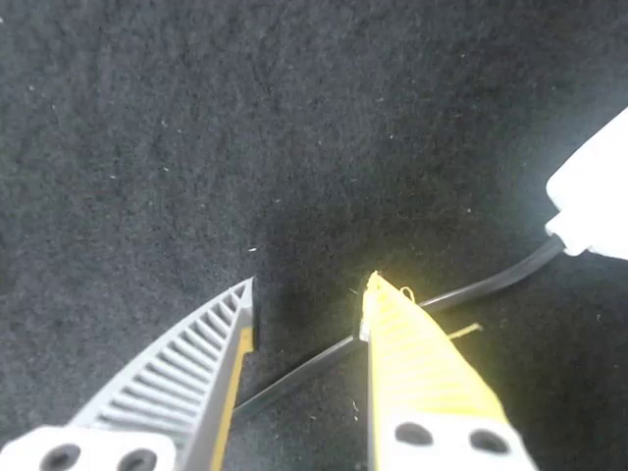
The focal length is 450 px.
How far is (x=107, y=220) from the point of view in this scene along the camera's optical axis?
132 millimetres

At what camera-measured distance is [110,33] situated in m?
0.13

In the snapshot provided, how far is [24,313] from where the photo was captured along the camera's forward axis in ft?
0.44

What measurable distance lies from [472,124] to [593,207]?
0.128 ft

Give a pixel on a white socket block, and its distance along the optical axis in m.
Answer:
(599, 202), 0.118 m

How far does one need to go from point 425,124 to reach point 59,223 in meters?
0.11

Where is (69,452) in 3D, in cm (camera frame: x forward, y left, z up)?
(6.9, 3.6, -3.5)

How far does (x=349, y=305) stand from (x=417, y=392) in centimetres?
5.4

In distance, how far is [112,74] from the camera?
0.420ft

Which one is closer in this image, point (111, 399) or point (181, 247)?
point (111, 399)

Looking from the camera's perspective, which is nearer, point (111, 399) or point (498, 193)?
point (111, 399)

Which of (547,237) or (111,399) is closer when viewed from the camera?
(111,399)

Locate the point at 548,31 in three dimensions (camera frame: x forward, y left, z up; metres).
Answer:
(0.128, -0.070, 0.056)

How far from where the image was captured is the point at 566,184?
0.12m

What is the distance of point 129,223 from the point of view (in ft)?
0.43

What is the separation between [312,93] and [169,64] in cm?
4.2

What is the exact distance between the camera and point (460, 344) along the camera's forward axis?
137mm

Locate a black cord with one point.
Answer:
[471, 290]

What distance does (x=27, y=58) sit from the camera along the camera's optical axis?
0.418 feet
